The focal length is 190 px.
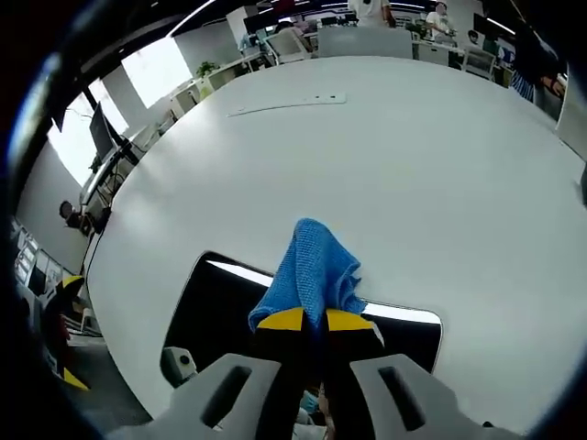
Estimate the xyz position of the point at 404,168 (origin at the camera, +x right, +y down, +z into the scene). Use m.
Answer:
(0.116, -0.061, 0.190)

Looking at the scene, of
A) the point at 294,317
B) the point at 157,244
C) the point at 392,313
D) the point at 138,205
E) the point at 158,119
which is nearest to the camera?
the point at 294,317

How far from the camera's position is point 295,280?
115 mm

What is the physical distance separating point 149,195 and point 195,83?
417.6 cm

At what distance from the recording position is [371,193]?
0.182 metres

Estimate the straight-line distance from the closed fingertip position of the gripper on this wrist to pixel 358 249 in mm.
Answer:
55

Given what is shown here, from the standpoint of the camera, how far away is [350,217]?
0.568 feet

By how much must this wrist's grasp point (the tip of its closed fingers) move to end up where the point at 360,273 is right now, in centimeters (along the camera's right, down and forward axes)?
(3.5, -1.5, 1.5)

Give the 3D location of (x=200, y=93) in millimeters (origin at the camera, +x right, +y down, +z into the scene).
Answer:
(-2095, -2643, 2908)

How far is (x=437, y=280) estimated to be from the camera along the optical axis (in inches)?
4.80

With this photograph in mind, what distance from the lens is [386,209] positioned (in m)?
0.168

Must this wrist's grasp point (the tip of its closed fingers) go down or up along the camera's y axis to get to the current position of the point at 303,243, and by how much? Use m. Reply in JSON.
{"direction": "up", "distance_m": 0.042}

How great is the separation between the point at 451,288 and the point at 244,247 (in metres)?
0.192

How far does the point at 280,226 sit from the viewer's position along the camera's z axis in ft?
0.612

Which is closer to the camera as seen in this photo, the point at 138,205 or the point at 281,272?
the point at 281,272

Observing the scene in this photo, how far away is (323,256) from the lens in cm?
12.0

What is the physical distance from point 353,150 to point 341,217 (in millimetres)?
101

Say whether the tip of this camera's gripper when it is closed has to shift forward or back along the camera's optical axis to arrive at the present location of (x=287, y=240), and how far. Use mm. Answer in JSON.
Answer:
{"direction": "forward", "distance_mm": 48}

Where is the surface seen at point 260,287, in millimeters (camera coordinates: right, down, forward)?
(-34, 54, 152)

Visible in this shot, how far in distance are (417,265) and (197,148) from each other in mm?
439

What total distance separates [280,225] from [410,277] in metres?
0.127

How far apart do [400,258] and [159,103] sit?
17.792 feet

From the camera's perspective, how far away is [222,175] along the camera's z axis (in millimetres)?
263

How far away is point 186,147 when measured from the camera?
15.20 inches

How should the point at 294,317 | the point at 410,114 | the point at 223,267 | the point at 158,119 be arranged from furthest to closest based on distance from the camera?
the point at 158,119
the point at 410,114
the point at 223,267
the point at 294,317

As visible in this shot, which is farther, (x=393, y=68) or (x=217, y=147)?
(x=393, y=68)

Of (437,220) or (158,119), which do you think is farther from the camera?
(158,119)
